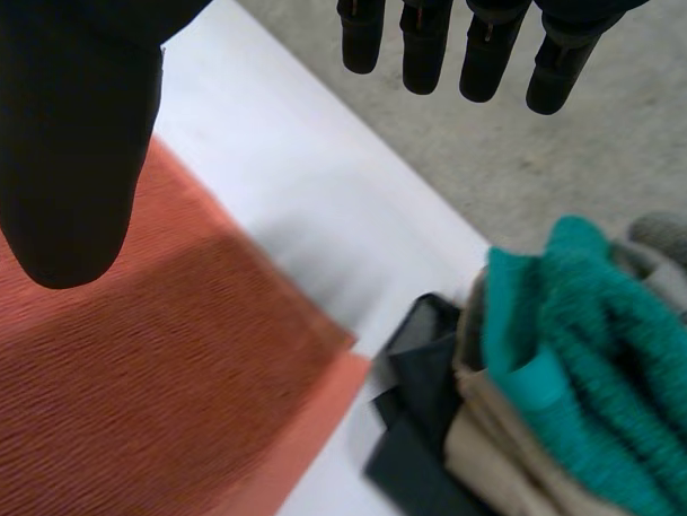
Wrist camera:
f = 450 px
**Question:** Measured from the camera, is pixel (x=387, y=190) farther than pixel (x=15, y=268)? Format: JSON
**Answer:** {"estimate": true}

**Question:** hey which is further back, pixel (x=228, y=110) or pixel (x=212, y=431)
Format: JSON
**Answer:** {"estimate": "pixel (x=228, y=110)"}

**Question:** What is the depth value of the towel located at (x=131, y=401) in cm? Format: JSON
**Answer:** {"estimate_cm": 16.5}

